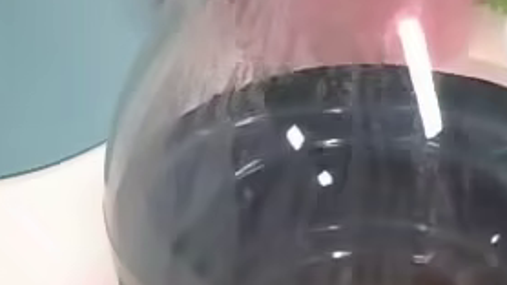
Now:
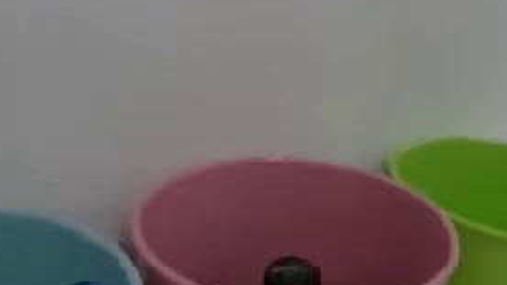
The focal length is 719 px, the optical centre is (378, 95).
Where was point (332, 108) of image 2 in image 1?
out of view
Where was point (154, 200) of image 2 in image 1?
out of view
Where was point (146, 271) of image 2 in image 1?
out of view
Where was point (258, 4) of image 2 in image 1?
out of view
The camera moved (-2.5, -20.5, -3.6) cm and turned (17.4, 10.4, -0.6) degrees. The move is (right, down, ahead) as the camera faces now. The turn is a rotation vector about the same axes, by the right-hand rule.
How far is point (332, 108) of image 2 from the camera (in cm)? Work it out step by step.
In image 1: out of view, so can't triangulate
Estimated depth ≈ 46.0 cm
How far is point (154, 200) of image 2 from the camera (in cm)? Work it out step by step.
In image 1: out of view, so can't triangulate
Estimated depth ≈ 37.2 cm
